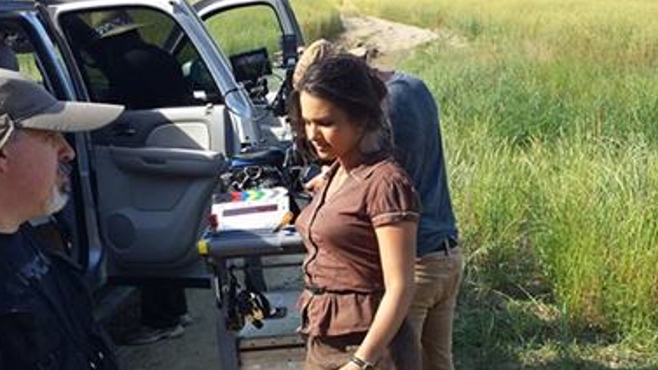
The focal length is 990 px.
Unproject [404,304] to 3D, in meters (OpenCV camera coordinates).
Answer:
(0.18, 0.29, 2.42)

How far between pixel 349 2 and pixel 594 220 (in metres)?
41.7

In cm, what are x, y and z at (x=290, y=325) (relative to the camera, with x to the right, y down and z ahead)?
(-14, 52, 370)

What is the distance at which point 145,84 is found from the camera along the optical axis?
5580mm

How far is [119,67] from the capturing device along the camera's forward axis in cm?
557

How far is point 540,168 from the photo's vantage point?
665 cm

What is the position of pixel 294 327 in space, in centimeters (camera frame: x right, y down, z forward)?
(-13, 53, 368)

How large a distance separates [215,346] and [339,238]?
2778 millimetres

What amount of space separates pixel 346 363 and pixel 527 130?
6.90 meters

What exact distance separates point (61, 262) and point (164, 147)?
3.26m

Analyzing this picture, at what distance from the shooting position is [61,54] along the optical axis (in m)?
5.14

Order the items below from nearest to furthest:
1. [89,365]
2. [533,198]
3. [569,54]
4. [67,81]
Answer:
[89,365], [67,81], [533,198], [569,54]

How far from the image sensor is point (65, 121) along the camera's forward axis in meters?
1.78

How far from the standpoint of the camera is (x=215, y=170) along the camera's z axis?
16.7 ft

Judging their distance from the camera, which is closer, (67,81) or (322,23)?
(67,81)

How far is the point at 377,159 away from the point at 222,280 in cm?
109

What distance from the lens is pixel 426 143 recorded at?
10.4 feet

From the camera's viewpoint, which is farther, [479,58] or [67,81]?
[479,58]

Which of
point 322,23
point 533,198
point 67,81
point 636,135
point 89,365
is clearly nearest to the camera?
point 89,365

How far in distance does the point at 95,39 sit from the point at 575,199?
2856mm

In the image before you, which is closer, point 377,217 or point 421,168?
point 377,217

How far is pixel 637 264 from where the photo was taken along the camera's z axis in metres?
4.90

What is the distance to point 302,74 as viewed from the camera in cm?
255
